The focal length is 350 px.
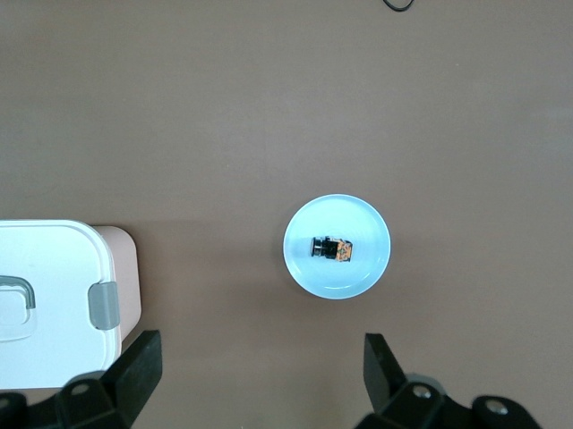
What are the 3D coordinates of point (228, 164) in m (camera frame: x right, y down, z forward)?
(-0.105, -0.091, 0.606)

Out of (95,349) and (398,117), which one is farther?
(398,117)

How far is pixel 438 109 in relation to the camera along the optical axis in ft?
1.934

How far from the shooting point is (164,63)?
0.591m

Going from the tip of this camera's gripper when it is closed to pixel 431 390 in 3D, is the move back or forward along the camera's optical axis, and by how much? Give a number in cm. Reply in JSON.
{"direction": "back", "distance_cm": 6.0}

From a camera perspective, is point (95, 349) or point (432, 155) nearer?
point (95, 349)

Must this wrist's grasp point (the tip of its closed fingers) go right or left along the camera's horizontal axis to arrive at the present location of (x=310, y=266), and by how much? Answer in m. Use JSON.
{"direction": "right", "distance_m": 0.049}

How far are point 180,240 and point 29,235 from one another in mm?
223

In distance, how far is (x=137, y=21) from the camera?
58.6 cm

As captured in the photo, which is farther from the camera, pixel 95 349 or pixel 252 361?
pixel 252 361

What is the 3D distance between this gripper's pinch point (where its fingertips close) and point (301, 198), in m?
0.457

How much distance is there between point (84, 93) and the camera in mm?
599

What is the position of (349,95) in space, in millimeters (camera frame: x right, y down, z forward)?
(104, -207, 590)

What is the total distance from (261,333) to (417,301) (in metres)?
0.289

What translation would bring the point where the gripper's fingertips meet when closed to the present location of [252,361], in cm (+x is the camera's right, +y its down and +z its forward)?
(-5.7, 21.1, 47.7)

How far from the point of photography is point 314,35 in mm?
582

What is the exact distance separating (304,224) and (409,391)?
50.9cm

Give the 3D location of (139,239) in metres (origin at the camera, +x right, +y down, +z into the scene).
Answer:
(-0.269, 0.043, 0.622)

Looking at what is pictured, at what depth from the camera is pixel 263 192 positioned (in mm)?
610

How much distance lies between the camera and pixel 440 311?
62.4cm

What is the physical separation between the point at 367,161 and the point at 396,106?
10.4cm

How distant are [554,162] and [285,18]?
525mm

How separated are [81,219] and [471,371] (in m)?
0.764

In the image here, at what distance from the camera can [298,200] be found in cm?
61.1

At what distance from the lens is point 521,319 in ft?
2.040
